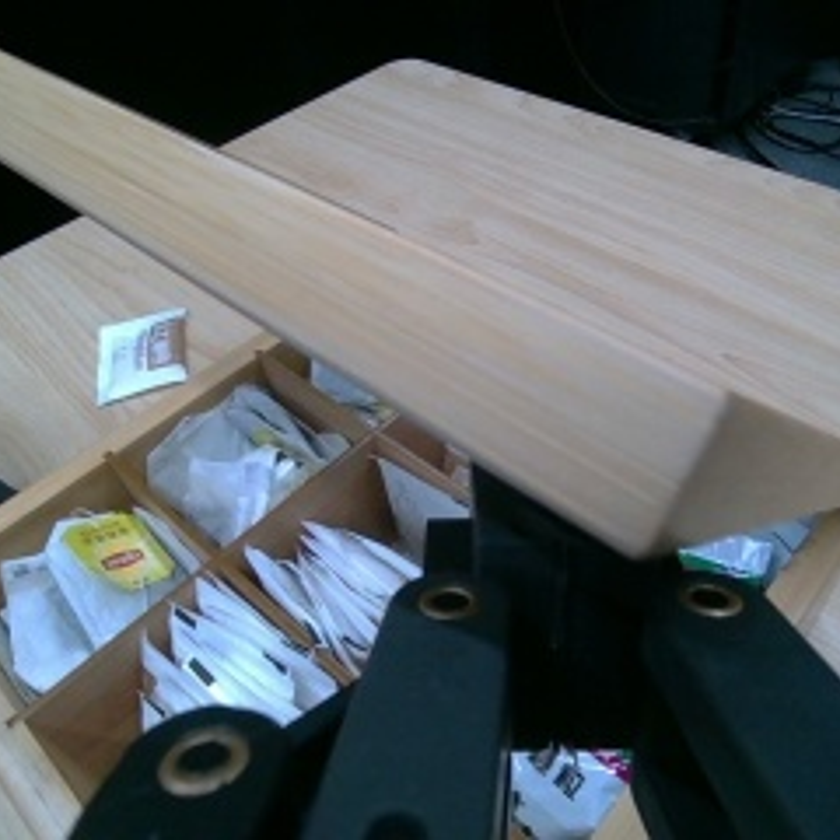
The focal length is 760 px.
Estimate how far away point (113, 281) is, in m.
0.479
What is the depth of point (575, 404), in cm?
6.4
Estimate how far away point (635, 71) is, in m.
1.809
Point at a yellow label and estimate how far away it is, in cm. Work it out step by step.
Pixel: (110, 540)
Edges: (98, 573), (145, 526)
Apparent span = sqrt((145 - 98)^2 + (573 - 526)^2) = 66 px
Physical span ≈ 2.4 cm
Distance from the camera = focal length * physical span / apparent span = 760 * 2.4 / 66 = 27.6 cm
